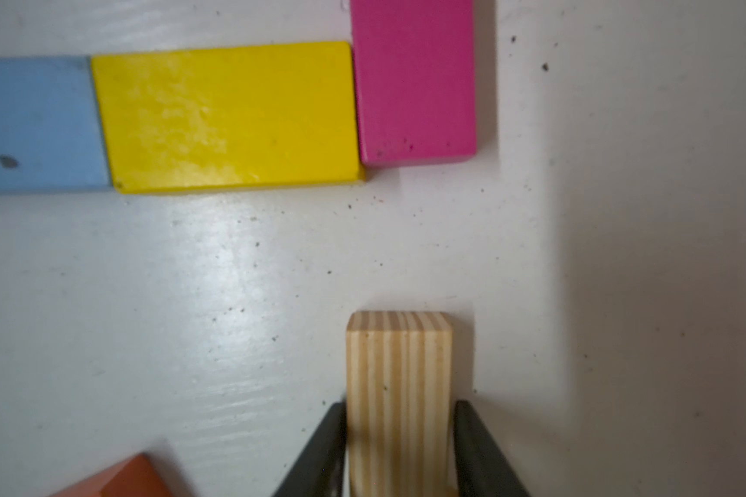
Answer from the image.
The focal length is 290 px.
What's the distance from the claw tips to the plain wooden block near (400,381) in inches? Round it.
1 inch

